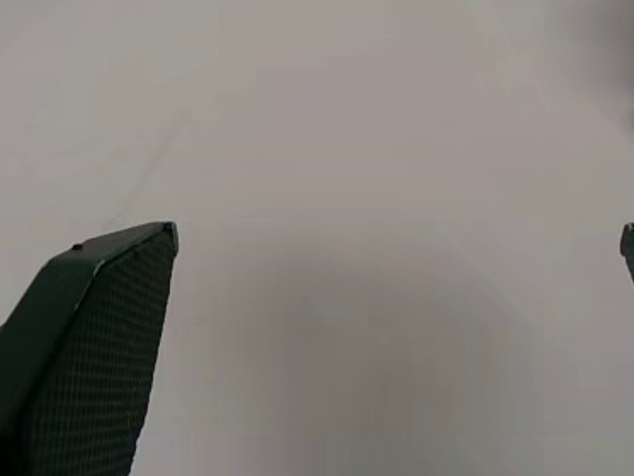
Question: So is the point at (628, 148) further from the camera than 52 cm, would you say? Answer yes or no.
Answer: No.

Question: What depth does the camera see the point at (102, 317) at? In cm, please.
Answer: The estimated depth of the point at (102, 317) from the camera is 7.5 cm.

Question: Distance from the point at (628, 148) to the point at (611, 131)? In cm, please.
Answer: The point at (611, 131) and the point at (628, 148) sit about 1.3 cm from each other.

Question: Could you estimate how much farther the point at (614, 135) is from the camera than the point at (75, 306)? In cm, please.
Answer: The depth offset of the point at (614, 135) relative to the point at (75, 306) is 26.0 cm.

Question: Is distance camera to the point at (611, 131) smaller than 70 cm? Answer yes or no.
Answer: Yes.

Question: In this picture, how far from the camera is the point at (135, 196)? In cm, please.
Answer: The camera sees the point at (135, 196) at a depth of 36.5 cm.

